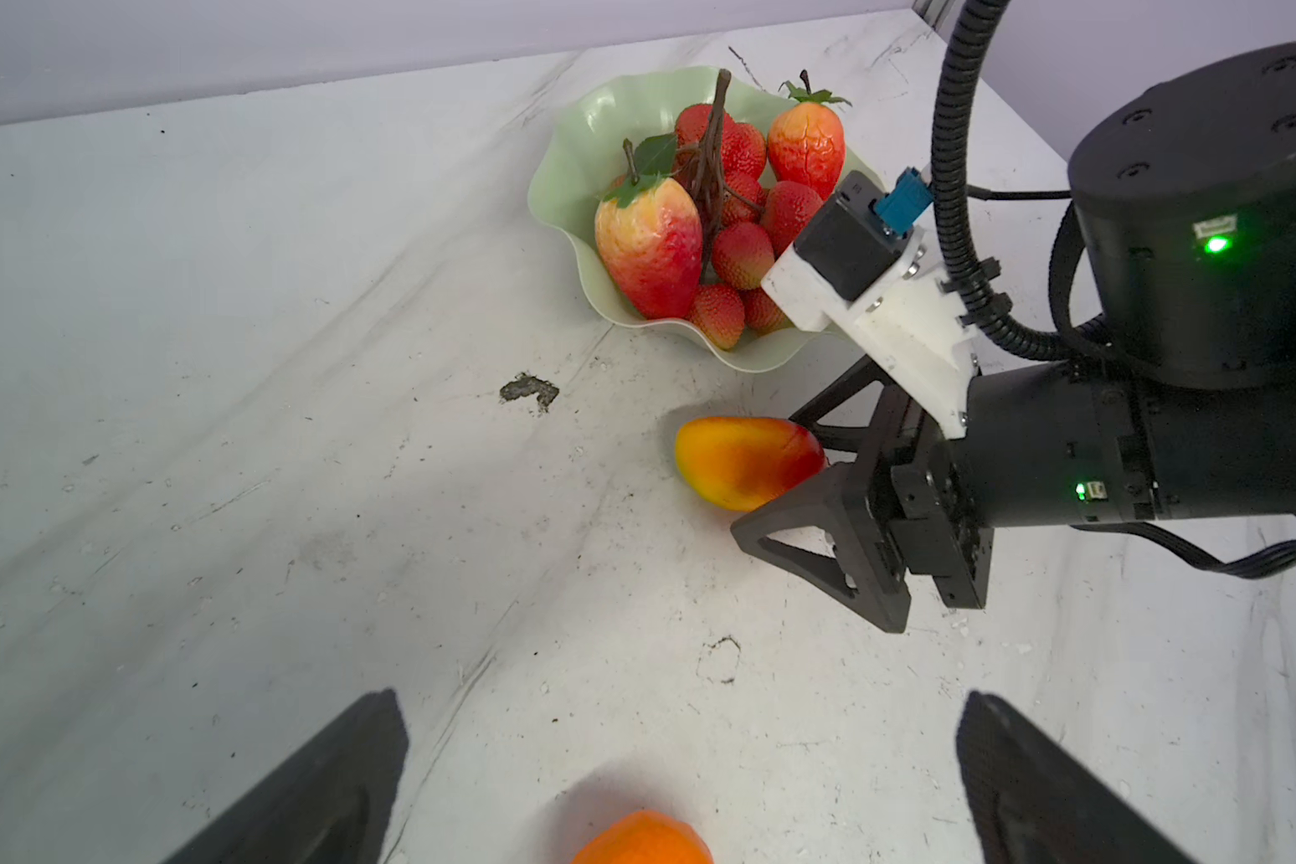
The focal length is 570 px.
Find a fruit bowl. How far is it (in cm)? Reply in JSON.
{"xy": [630, 110], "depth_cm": 37.6}
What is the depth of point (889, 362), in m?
0.20
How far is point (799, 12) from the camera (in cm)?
61.5
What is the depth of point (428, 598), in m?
0.26
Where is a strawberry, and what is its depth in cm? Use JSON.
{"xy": [742, 249], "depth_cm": 32.0}
